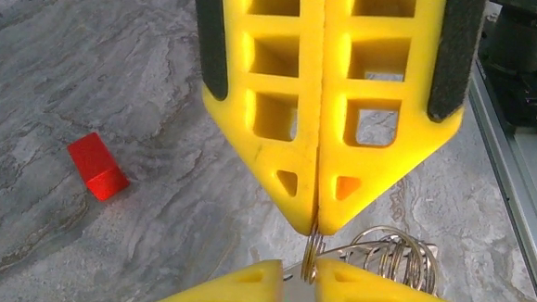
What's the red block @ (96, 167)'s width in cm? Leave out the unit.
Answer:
3.1
